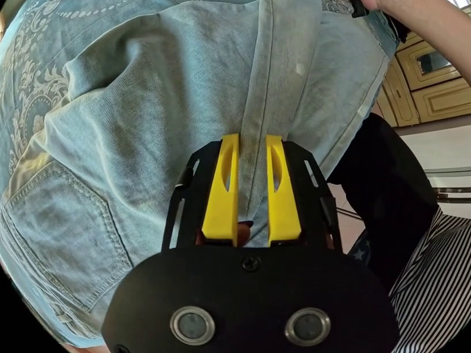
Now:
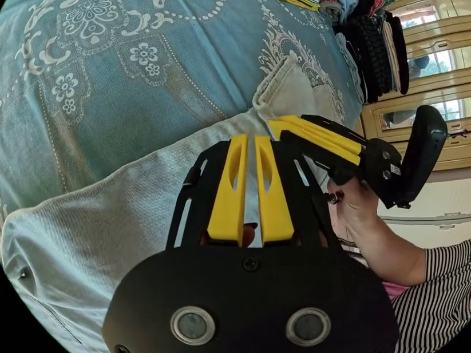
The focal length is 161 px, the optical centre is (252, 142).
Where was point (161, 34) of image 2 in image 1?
out of view
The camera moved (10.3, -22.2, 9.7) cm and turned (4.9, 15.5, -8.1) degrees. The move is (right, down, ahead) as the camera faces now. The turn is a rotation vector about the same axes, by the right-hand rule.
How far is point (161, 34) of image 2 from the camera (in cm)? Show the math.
In image 1: out of view, so can't triangulate
Estimated depth: about 20.1 cm
